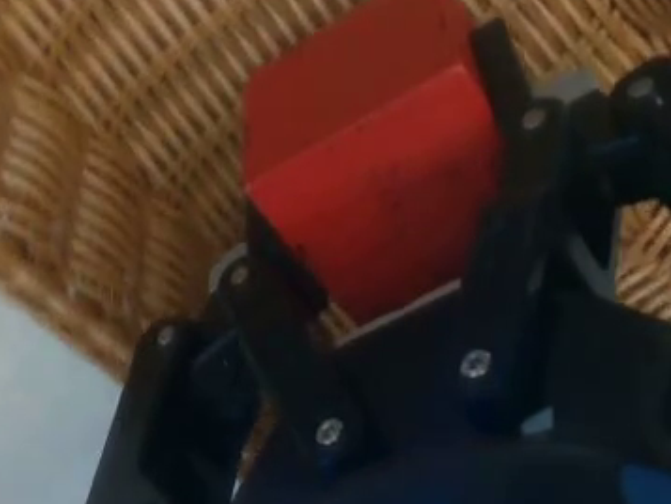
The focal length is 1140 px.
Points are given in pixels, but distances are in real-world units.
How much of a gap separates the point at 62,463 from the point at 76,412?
2.4 cm

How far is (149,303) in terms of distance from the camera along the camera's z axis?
305 mm

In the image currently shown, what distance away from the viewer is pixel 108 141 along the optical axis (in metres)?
0.316

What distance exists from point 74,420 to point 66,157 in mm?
119

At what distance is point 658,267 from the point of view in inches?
13.64

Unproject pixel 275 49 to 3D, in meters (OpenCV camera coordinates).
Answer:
(-0.016, -0.054, 0.308)

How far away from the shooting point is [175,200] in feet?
1.077

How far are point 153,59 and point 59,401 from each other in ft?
0.435

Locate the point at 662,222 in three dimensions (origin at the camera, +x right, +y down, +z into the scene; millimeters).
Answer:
(96, -8, 348)

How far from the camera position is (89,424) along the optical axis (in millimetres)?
385

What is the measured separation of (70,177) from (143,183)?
0.094 ft

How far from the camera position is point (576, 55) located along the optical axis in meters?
0.319

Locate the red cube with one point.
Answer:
(376, 164)

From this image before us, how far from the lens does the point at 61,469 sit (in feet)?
1.295

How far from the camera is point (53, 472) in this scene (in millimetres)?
395

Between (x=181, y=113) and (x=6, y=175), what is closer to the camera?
(x=6, y=175)
